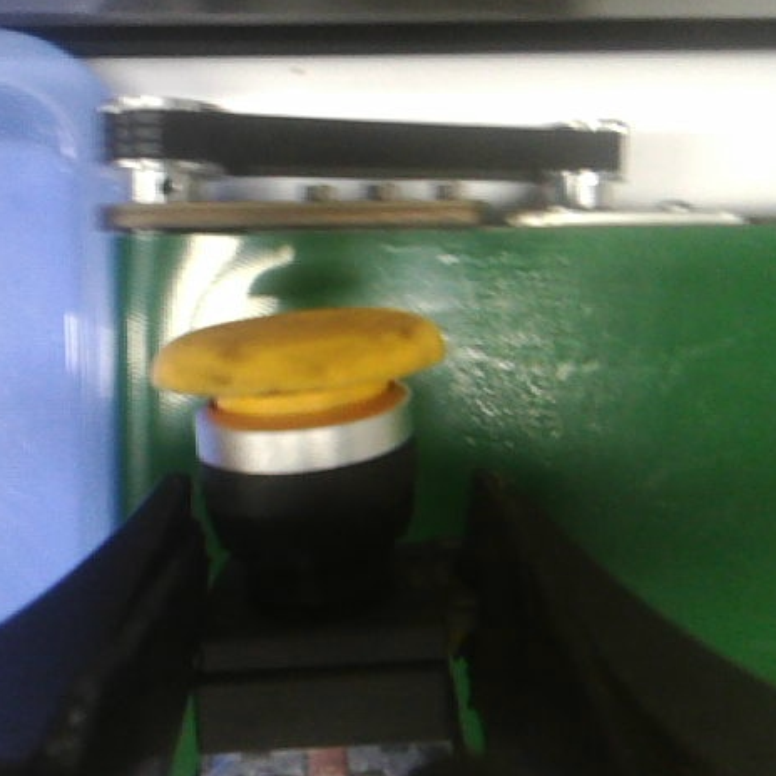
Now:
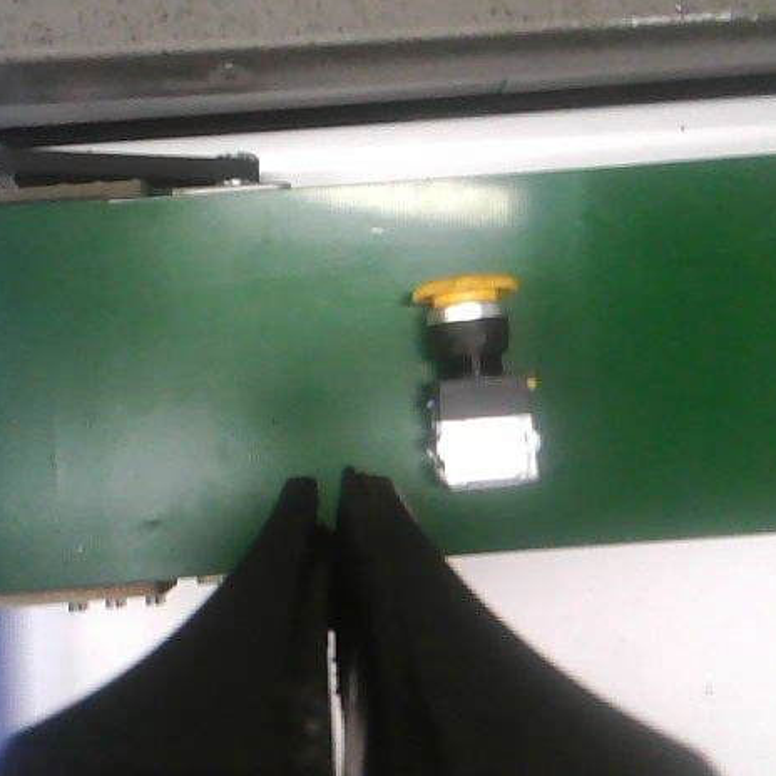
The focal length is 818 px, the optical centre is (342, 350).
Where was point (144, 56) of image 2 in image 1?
out of view
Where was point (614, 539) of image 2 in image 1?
out of view
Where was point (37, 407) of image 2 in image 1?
hidden
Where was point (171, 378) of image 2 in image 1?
hidden
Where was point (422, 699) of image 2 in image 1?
on the gripper
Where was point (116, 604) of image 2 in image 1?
out of view
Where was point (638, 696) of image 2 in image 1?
out of view
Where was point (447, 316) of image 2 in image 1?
out of view
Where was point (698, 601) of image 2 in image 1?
out of view
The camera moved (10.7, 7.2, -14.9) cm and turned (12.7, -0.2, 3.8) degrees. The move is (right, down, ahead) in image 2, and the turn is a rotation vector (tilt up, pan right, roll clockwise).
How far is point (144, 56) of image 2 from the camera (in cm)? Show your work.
Match in image 1: out of view, so can't triangulate
Depth by eye ≈ 30.4 cm
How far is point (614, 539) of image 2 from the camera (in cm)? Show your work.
Match in image 1: out of view, so can't triangulate
Depth by eye ≈ 30.7 cm
